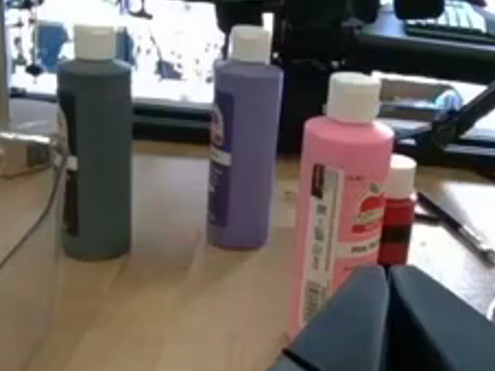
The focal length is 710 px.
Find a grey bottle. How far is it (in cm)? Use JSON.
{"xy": [94, 77], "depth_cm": 45.6}
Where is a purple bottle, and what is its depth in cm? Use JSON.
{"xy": [245, 75], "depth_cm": 48.5}
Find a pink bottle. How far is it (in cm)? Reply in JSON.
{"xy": [345, 153], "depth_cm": 37.2}
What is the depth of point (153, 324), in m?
0.43
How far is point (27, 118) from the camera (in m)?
0.70
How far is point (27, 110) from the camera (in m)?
0.72
